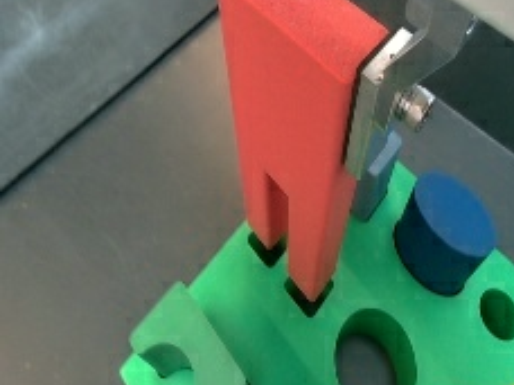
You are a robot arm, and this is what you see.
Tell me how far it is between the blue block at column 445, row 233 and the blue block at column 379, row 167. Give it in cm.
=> 5.0 cm
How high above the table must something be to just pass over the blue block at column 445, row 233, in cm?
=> Its top is 9.9 cm up.
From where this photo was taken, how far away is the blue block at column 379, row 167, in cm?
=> The camera is 23.3 cm from the blue block at column 379, row 167.
